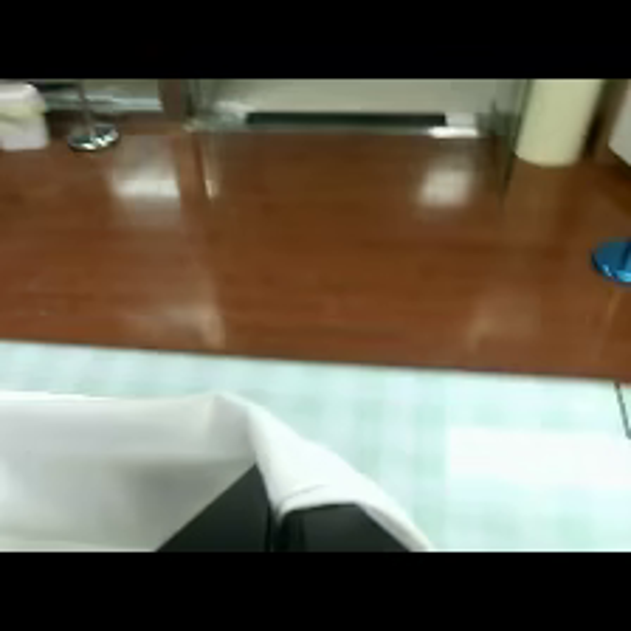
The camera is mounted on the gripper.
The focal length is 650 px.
Prompt: The point at 130,274 is how far from the camera? Round it. Don't use digits.
Response: one hundred seven centimetres

Prompt: The point at 491,302 is how far from the camera? Round it. Don't use digits.
Response: ninety-seven centimetres

Prompt: The point at 387,232 is how far from the camera? Round it. Don't use digits.
Response: one hundred eleven centimetres

Prompt: The point at 333,449 is how far from the camera? Round it. Don't use digits.
Response: eighty centimetres

Prompt: The point at 578,226 is how far from the camera? Round it. Don't use digits.
Response: one hundred ten centimetres

Prompt: The point at 438,457 is how far from the camera? Round it. Don't use digits.
Response: seventy-nine centimetres

Prompt: Find the distance between the point at 387,297 and the camera. Round it. Don't use digits.
Response: ninety-nine centimetres

Prompt: Between the point at 333,449 and the point at 130,274, how far is it? Round it. Don't use digits.
Response: forty-eight centimetres

